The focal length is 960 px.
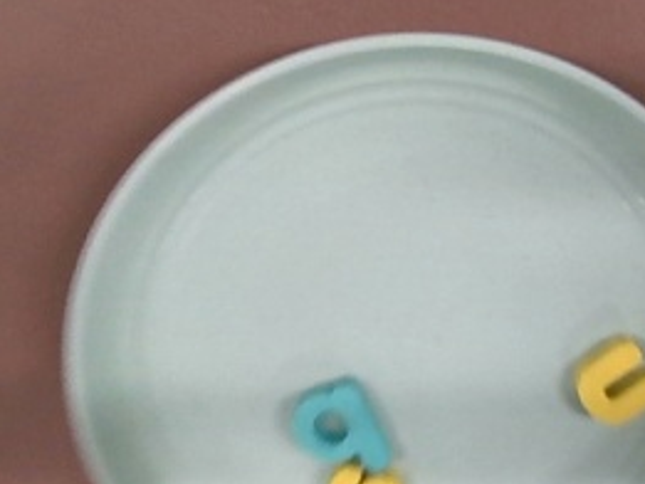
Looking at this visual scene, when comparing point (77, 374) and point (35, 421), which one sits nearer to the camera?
point (77, 374)

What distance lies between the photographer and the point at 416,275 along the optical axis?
0.922 ft

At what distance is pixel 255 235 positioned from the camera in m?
0.281

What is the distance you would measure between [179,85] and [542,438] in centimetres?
15.1

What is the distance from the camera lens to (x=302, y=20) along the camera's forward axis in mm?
265

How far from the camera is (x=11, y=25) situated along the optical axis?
27.1 centimetres

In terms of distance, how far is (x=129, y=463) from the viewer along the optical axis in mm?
288

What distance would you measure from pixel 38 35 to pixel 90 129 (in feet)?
0.089

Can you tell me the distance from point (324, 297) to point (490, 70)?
83mm

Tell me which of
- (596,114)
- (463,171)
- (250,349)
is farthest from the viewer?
(250,349)

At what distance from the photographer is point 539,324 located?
0.924 feet

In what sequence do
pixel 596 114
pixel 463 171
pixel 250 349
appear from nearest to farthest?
pixel 596 114
pixel 463 171
pixel 250 349

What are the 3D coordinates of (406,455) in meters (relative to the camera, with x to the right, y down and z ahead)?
(0.027, 0.068, 0.299)

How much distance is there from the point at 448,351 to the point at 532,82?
8.5 cm

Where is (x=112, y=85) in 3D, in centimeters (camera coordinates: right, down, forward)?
(-5.6, -4.2, 27.4)

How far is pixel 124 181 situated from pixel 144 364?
62mm

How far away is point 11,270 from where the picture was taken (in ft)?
0.961

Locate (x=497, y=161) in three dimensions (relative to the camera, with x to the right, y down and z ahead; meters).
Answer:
(0.049, -0.022, 0.267)

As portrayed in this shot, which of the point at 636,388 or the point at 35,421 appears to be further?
the point at 35,421

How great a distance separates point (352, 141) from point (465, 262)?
0.048m

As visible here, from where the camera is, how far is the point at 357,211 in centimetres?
27.6

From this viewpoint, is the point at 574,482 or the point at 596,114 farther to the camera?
the point at 574,482

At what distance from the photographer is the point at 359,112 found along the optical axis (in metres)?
0.263
